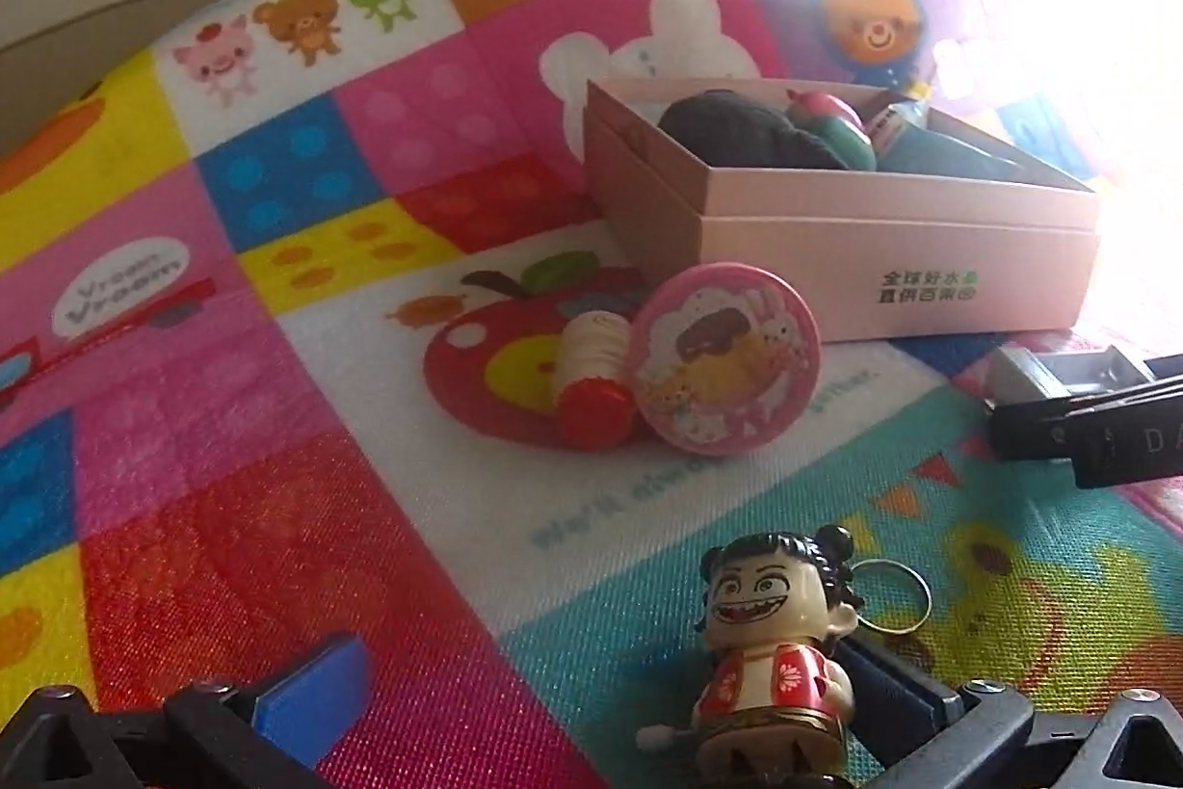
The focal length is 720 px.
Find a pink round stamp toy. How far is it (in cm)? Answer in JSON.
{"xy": [723, 357], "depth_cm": 19.9}
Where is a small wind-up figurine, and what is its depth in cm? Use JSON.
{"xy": [771, 681], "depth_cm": 11.5}
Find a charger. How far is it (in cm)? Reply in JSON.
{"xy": [1046, 369], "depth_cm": 22.5}
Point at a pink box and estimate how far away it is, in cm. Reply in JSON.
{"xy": [881, 258], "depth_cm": 24.2}
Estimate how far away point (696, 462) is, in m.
0.211
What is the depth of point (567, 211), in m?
0.371
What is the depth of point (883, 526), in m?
0.192
